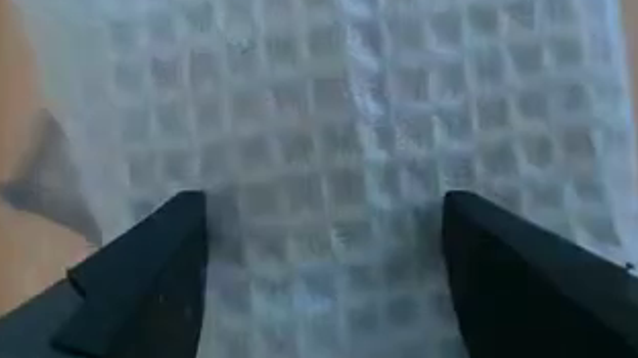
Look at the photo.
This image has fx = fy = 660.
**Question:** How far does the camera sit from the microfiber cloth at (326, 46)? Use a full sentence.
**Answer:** Seen from the camera, the microfiber cloth at (326, 46) lies at a depth of 106 mm.

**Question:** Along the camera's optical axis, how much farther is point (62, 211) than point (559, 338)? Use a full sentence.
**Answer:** The additional distance from the camera to point (62, 211), beyond point (559, 338), is 78 mm.

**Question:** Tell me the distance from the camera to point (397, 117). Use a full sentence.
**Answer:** The distance from the camera to point (397, 117) is 107 mm.

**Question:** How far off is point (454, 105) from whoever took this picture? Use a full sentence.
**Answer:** In camera coordinates, point (454, 105) has a depth of 108 mm.

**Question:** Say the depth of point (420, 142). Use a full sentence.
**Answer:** Relative to the camera, point (420, 142) sits at a depth of 108 mm.

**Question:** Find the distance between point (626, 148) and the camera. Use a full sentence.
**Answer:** From the lens, point (626, 148) is about 110 mm away.

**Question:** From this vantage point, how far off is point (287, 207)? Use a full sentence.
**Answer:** The distance between the camera and point (287, 207) comes out to 107 mm.

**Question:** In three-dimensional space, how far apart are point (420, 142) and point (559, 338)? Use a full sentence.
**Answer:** The segment joining point (420, 142) and point (559, 338) has a length of 41 mm.

